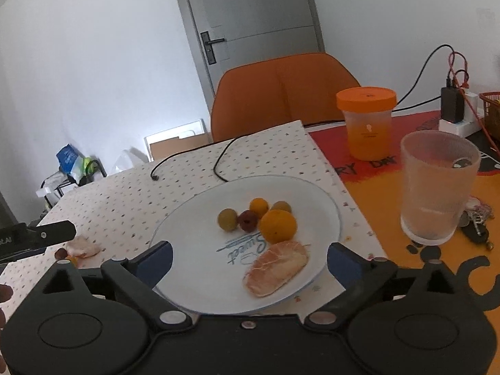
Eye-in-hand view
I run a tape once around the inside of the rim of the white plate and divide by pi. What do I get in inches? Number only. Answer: 7.5
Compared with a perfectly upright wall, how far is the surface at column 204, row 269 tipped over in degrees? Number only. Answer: 83
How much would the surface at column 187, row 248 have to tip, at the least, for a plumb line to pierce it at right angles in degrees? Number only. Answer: 35
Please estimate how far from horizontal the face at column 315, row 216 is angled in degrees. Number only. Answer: 38
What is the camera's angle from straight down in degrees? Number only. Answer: 59
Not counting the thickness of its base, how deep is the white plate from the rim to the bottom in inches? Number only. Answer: 1.3
